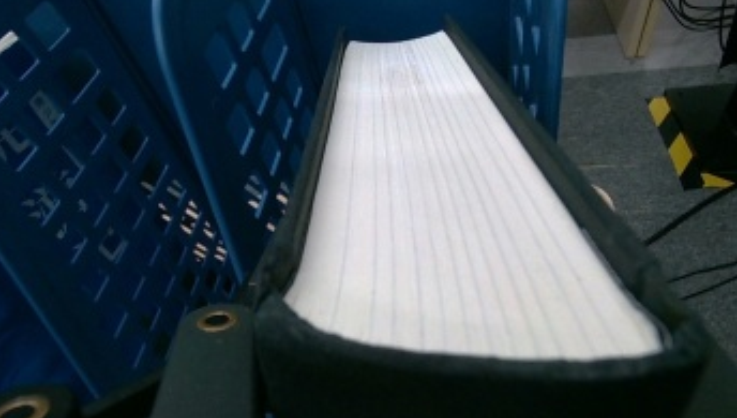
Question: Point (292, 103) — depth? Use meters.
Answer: Roughly 0.172 meters.

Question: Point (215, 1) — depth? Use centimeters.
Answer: Roughly 12.4 centimeters.

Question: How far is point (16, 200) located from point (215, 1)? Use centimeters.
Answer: Roughly 9.6 centimeters.

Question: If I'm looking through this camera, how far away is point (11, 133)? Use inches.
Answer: Roughly 6.0 inches.

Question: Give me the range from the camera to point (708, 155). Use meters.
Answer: Roughly 1.085 meters.

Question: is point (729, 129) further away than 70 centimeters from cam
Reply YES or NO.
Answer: YES.

